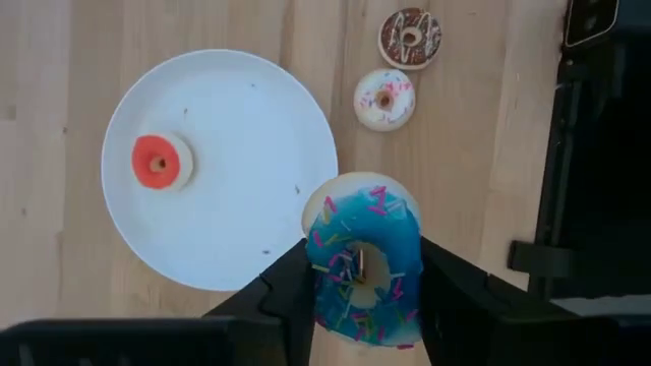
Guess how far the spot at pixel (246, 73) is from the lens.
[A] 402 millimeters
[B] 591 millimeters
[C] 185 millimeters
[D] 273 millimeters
D
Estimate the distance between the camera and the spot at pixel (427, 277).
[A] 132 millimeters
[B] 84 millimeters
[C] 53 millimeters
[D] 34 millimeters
B
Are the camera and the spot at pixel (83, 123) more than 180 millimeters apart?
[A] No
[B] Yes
B
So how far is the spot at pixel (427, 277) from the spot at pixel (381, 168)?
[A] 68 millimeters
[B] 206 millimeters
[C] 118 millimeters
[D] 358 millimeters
B
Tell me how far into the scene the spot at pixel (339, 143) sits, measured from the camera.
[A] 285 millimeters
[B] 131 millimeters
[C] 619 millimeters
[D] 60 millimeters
A
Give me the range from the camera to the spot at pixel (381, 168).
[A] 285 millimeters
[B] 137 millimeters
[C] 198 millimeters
A
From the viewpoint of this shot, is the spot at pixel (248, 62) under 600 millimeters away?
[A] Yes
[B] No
A
